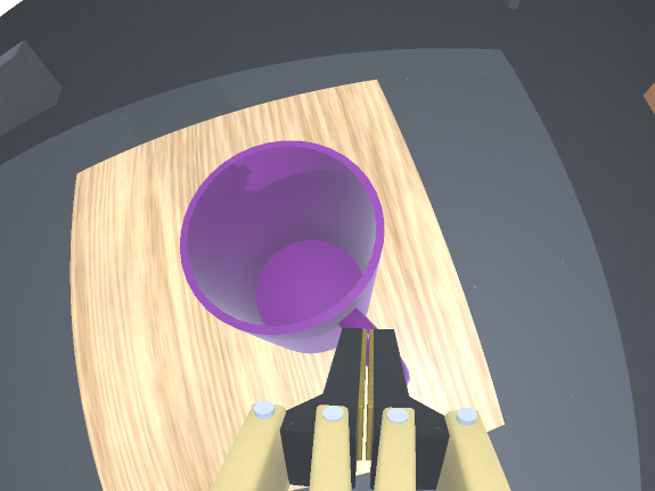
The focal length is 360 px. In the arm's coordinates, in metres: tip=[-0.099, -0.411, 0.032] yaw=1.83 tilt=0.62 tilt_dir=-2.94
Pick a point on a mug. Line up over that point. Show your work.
Mug: pixel (286, 245)
Spot straight below the gripper: (366, 355)
Error right in the image ≈ -0.051 m
Error up in the image ≈ 0.070 m
Image right, in the arm's axes = (cos(yaw), sin(yaw)) = (cos(1.83), sin(1.83)) = (-0.256, 0.967)
Image up, in the arm's axes = (-sin(yaw), cos(yaw)) = (-0.967, -0.256)
Move = error right × image right + error up × image up = -0.051 × (-0.256, 0.967) + 0.070 × (-0.967, -0.256) = (-0.055, -0.067) m
Goal = tip + move = (-0.099, -0.411) + (-0.055, -0.067) = (-0.154, -0.478) m
Distance to move = √((-0.055)² + (-0.067)²) = 0.087 m
Lined up to begin with (within 0.02 m)? 0.087 ≥ 0.02, so no
